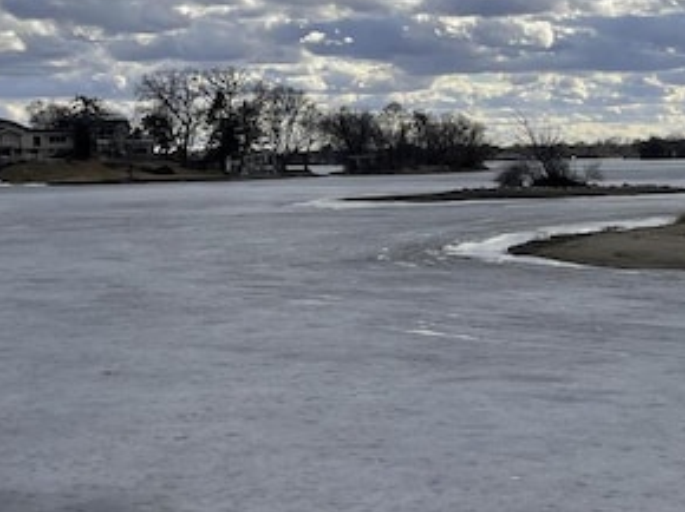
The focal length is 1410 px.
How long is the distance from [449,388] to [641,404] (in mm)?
2237

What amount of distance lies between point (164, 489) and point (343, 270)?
2379 centimetres

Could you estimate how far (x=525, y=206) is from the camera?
78.0 meters

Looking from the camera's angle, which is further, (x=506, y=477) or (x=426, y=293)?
(x=426, y=293)

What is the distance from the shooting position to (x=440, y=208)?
74.1 m

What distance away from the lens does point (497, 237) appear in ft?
156

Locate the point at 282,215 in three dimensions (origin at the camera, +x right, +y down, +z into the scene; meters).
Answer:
(-2.89, -1.94, 68.11)

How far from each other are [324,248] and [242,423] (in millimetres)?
29478

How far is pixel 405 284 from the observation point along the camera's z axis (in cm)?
2993

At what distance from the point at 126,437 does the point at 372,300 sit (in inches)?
538

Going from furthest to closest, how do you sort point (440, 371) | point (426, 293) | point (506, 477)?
point (426, 293) > point (440, 371) > point (506, 477)

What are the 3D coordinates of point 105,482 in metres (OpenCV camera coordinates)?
(-1.79, 1.70, 10.87)

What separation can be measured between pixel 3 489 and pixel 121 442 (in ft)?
6.42

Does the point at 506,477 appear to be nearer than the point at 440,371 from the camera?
Yes

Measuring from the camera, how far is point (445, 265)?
1398 inches

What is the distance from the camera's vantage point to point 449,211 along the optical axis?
70.5 m

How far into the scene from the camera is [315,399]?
1471cm

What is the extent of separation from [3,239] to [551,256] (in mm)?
21951

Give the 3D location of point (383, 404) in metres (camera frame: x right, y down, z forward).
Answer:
(0.41, 1.48, 14.29)

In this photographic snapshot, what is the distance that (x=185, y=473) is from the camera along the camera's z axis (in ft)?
36.7

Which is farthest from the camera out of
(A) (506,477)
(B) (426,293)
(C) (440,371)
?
(B) (426,293)

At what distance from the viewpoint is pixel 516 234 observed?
48619 millimetres
